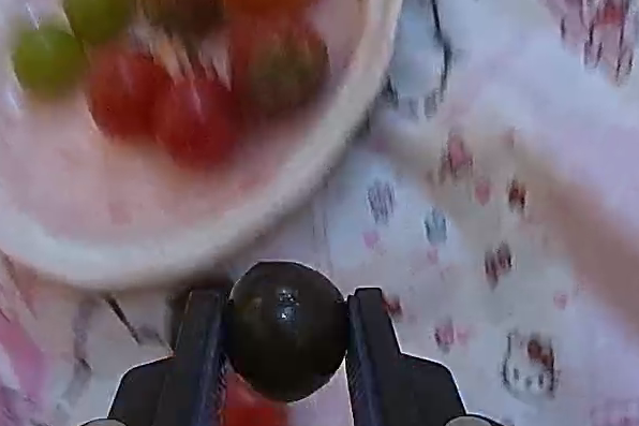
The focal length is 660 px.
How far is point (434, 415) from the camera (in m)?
0.082
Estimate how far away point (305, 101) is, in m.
0.211
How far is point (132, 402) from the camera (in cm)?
8.7
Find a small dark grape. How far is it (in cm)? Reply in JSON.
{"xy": [287, 328], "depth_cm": 11.4}
